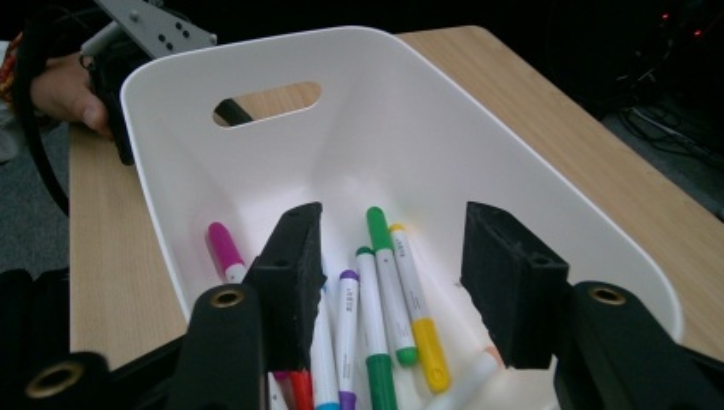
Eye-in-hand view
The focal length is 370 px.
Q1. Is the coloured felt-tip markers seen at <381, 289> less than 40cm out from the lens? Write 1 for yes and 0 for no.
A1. 1

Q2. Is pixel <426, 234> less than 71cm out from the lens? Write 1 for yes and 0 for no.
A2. 1

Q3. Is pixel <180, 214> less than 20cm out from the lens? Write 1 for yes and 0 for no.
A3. 0

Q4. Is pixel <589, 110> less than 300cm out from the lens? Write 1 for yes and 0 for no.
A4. 1

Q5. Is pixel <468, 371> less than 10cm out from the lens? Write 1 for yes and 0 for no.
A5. 0

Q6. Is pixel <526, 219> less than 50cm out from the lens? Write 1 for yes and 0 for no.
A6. 1

